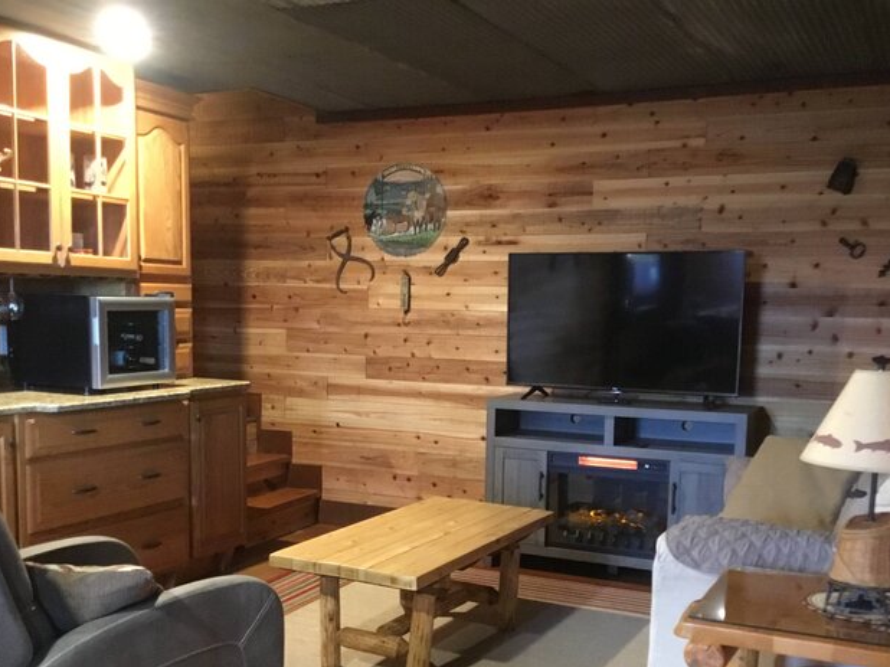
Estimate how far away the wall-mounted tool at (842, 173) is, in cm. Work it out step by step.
Edges: (853, 158), (837, 193)
True span across the line of sight ≈ 17.7 cm
Span in the image = √((853 - 837)² + (193 - 158)²) = 38 px
Focal length ≈ 1050 px
Distance from the camera = focal length × true span / span in the image = 1050 × 17.7 / 38 = 489.1 cm
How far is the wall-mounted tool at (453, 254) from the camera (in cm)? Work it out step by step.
Edges: (467, 236), (438, 277)
True span across the line of sight ≈ 26.8 cm
Span in the image = √((467 - 438)² + (277 - 236)²) = 50 px
Distance from the camera = focal length × true span / span in the image = 1050 × 26.8 / 50 = 562.8 cm
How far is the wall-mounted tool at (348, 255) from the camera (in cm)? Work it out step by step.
Edges: (343, 226), (368, 281)
True span across the line of sight ≈ 34.4 cm
Span in the image = √((368 - 343)² + (281 - 226)²) = 60 px
Distance from the camera = focal length × true span / span in the image = 1050 × 34.4 / 60 = 602.0 cm
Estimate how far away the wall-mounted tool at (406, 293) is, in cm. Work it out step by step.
Edges: (405, 269), (404, 317)
True span across the line of sight ≈ 26.6 cm
Span in the image = √((405 - 404)² + (317 - 269)²) = 48 px
Distance from the camera = focal length × true span / span in the image = 1050 × 26.6 / 48 = 581.9 cm
